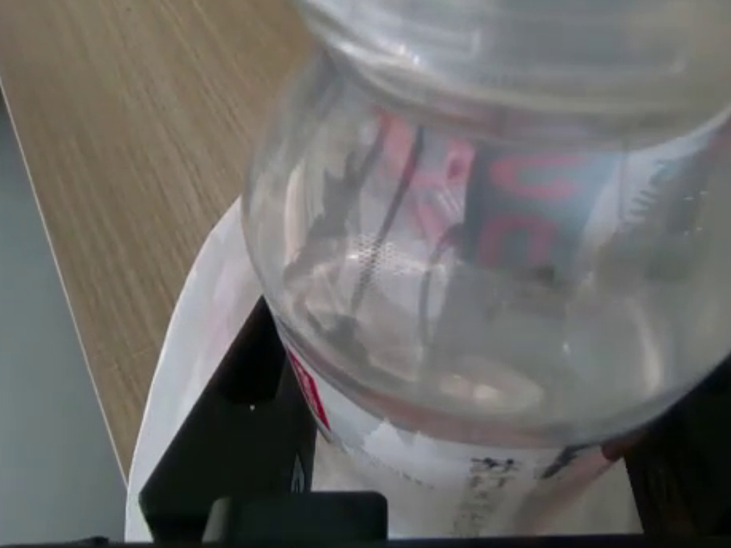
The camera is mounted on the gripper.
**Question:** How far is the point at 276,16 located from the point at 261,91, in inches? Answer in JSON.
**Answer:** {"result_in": 2.9}

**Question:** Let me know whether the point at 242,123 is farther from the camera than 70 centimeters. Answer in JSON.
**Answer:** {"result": false}

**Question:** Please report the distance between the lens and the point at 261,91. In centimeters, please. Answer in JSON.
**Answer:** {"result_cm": 31.3}

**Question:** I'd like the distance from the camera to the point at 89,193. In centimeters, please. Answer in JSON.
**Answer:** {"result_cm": 28.9}

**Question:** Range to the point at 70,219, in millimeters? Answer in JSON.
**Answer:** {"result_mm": 281}

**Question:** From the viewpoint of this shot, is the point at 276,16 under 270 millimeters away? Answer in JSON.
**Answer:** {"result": false}

